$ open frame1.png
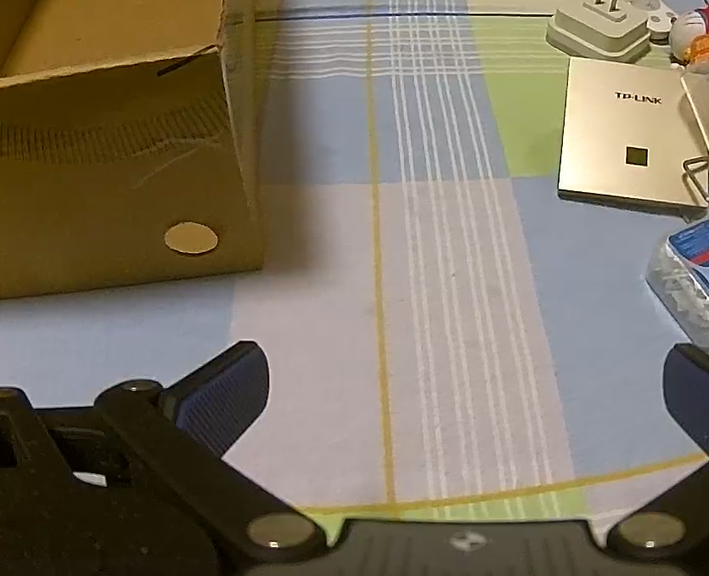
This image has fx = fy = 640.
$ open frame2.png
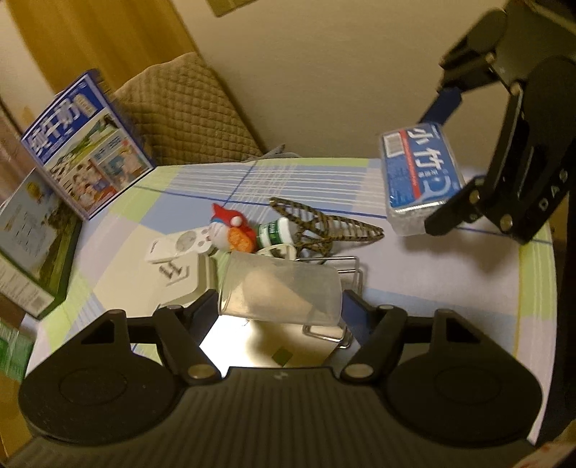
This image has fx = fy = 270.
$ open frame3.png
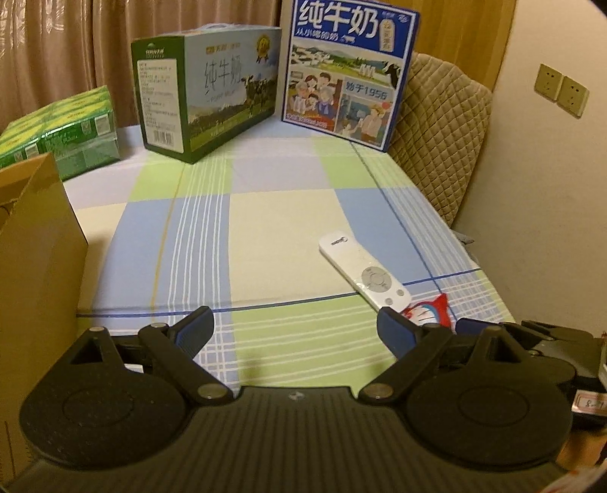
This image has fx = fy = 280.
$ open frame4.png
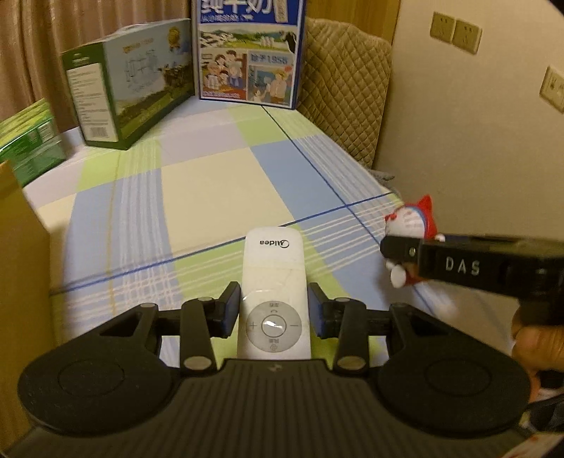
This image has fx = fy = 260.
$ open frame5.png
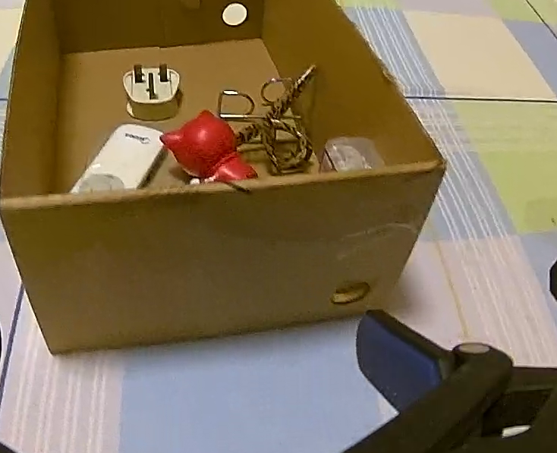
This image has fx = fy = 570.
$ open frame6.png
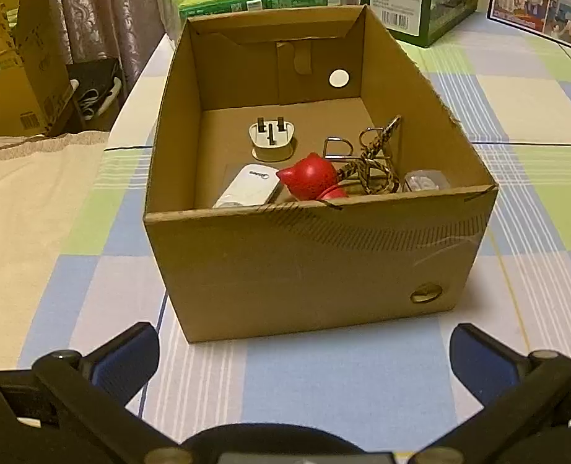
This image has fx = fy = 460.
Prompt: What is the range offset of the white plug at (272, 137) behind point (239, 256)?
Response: My estimate is 0.21 meters.

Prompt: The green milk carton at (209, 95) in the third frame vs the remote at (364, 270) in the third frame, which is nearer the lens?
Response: The remote, I think.

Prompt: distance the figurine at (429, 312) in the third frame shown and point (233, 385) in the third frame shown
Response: About 0.17 meters, straight-line.

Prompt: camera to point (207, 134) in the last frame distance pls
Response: Approximately 0.53 meters.

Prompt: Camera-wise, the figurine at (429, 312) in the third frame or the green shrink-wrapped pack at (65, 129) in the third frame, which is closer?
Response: The figurine is closest.

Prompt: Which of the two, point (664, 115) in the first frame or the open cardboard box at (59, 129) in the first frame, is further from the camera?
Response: Point (664, 115) in the first frame, it's more distant.

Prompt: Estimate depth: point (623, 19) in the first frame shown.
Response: Point (623, 19) in the first frame shown sits about 0.39 meters away.

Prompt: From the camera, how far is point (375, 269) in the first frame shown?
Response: About 0.31 meters.

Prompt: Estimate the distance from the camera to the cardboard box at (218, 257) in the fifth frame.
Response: Around 0.27 meters.

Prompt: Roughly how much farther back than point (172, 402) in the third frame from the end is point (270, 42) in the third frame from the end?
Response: Depth difference is 0.38 meters.

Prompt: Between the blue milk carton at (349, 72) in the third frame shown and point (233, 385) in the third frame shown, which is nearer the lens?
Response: Point (233, 385) in the third frame shown is nearer.

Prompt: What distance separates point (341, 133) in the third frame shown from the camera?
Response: Depth: 0.52 meters.

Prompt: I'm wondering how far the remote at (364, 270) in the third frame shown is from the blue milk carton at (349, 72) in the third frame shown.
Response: Looks like 0.36 meters.

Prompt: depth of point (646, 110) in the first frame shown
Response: Around 0.32 meters.

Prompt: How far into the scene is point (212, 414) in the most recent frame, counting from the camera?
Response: It's about 0.30 meters away.

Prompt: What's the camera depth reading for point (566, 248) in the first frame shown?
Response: Roughly 0.31 meters from the viewpoint.

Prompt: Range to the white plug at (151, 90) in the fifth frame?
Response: 0.45 meters from the camera.

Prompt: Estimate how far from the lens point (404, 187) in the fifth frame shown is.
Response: Its depth is about 0.27 meters.

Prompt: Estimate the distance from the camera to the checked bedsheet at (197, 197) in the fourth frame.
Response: I'd estimate 0.33 meters.

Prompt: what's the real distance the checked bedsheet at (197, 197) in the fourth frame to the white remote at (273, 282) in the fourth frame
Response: Looks like 0.21 meters.

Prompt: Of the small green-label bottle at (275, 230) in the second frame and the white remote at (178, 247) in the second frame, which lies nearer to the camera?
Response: The small green-label bottle, by the look of it.

